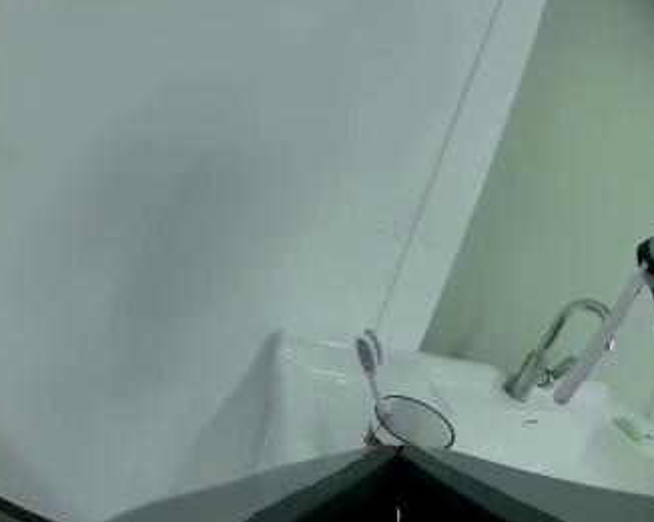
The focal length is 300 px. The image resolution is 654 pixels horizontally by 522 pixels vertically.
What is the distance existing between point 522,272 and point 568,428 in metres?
0.42

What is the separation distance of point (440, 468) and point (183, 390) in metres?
0.52

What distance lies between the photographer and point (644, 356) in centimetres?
84.6

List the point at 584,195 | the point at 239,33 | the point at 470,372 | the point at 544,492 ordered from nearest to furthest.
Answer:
1. the point at 544,492
2. the point at 239,33
3. the point at 470,372
4. the point at 584,195

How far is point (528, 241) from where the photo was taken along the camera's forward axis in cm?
68.4

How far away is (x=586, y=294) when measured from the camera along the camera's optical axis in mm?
739

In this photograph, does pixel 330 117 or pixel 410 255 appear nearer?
pixel 330 117

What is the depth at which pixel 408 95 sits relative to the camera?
44.6 centimetres

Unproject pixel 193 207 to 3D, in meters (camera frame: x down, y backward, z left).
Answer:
(-0.079, -0.444, 0.195)

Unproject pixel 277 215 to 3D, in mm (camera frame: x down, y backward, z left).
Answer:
(-67, -458, 73)

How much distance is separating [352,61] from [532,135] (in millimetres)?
523

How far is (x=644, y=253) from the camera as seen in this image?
0.488 ft

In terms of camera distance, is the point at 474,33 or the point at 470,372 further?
the point at 470,372

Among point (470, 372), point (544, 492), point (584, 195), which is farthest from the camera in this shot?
point (584, 195)

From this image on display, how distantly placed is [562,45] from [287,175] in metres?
0.87

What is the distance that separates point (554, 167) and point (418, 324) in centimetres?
59.8

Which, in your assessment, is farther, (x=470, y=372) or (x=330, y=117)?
(x=470, y=372)

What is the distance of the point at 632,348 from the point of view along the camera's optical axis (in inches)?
32.24

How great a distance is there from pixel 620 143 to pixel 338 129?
957mm

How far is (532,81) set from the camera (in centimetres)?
61.7

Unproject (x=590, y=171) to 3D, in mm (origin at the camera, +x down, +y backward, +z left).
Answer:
(-293, -676, -756)

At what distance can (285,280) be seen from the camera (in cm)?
47.4

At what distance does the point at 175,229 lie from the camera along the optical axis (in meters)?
0.45
